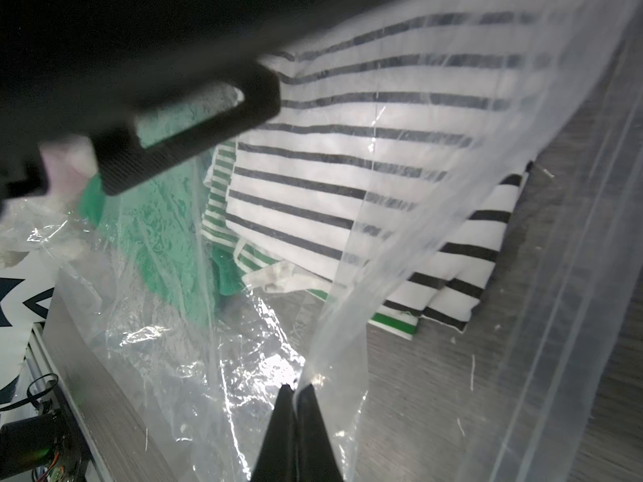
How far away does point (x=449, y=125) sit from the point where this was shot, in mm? 131mm.
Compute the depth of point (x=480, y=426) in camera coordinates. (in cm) 13.7cm.
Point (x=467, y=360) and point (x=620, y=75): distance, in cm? 13.7cm.
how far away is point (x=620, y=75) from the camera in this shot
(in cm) 12.4cm.
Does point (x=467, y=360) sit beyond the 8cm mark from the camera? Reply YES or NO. YES.
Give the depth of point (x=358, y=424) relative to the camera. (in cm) 16.9cm.
